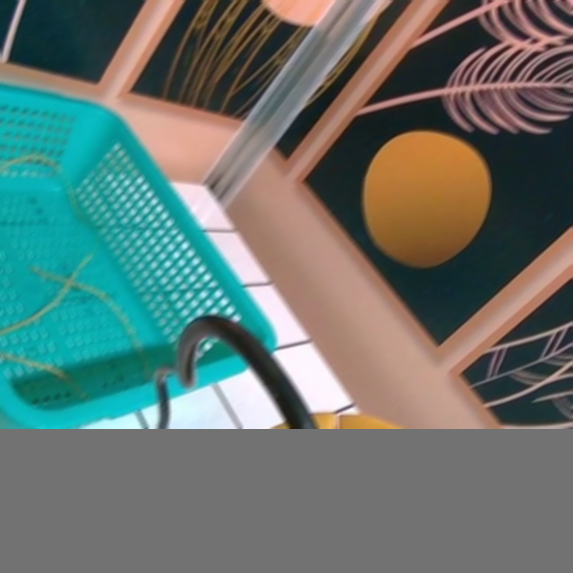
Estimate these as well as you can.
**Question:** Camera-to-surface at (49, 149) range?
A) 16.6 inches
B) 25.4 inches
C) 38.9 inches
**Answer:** B

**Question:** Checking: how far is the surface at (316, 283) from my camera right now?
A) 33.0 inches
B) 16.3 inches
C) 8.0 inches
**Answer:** A

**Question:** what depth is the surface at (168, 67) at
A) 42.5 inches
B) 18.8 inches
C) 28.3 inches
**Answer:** C

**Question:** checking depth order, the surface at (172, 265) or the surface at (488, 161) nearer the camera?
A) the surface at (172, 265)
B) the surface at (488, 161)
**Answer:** A

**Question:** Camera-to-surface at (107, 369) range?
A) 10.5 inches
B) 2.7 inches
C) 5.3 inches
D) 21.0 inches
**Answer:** D

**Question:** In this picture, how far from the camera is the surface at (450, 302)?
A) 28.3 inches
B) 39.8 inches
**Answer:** A

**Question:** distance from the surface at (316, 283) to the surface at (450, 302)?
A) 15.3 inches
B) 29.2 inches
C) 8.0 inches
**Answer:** C

